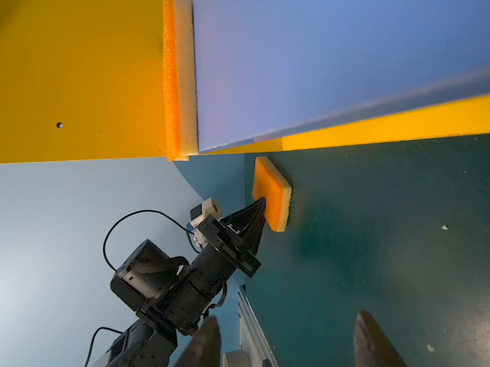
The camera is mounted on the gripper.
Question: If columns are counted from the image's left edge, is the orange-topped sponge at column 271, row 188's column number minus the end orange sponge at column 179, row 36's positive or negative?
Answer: Positive.

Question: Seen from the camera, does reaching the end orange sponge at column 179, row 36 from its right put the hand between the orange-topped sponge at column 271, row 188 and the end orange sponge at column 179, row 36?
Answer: Yes.

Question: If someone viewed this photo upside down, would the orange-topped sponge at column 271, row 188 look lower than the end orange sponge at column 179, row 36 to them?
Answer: No.

